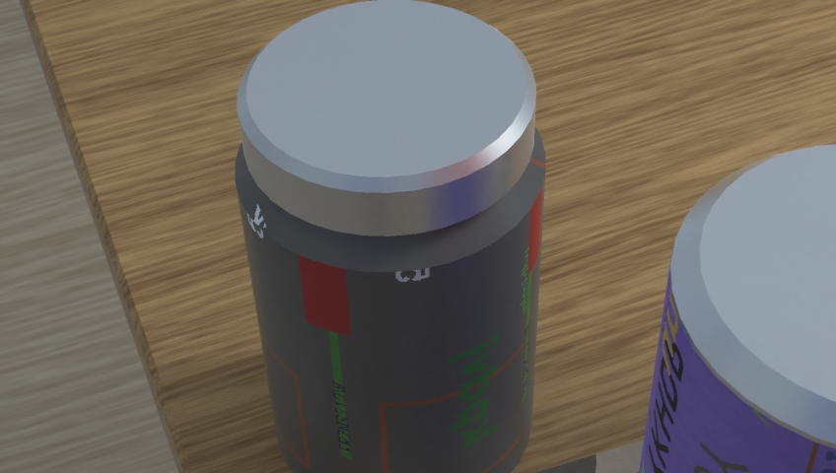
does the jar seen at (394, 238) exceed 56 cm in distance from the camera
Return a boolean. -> false
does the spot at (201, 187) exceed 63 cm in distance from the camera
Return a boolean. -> false
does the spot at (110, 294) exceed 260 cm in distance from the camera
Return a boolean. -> false
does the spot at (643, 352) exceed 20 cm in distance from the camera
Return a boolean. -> true
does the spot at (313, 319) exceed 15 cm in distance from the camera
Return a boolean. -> true
